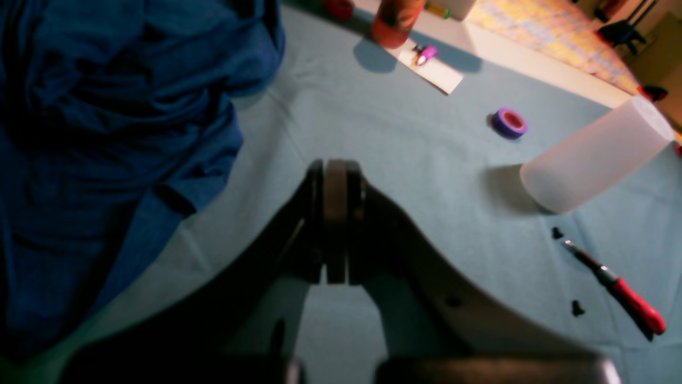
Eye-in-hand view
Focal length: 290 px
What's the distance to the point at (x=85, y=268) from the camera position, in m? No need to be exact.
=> ~0.18 m
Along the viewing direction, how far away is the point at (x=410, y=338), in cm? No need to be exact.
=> ~6 cm
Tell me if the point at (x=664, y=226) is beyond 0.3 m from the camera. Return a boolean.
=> true
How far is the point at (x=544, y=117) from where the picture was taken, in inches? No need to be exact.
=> ~19 in
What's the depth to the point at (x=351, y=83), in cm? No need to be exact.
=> ~36 cm
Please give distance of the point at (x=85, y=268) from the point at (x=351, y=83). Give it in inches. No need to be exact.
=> ~12 in
